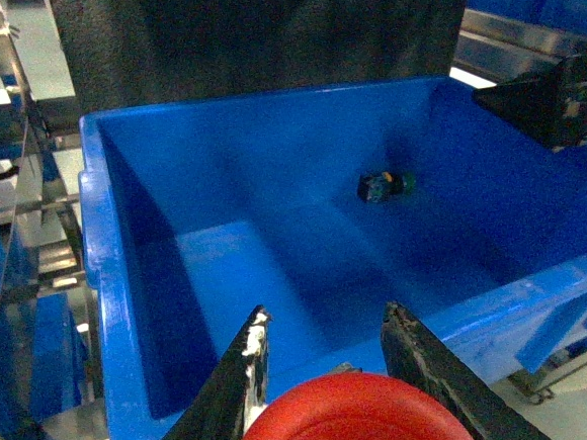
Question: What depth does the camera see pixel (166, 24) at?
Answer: 39.8 centimeters

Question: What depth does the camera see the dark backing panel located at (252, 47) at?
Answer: 44.4 centimeters

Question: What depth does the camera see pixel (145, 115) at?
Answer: 41.4 centimeters

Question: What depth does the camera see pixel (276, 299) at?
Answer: 44.6 centimeters

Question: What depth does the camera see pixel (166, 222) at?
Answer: 49.5 centimeters

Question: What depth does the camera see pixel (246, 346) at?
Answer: 8.0 centimeters

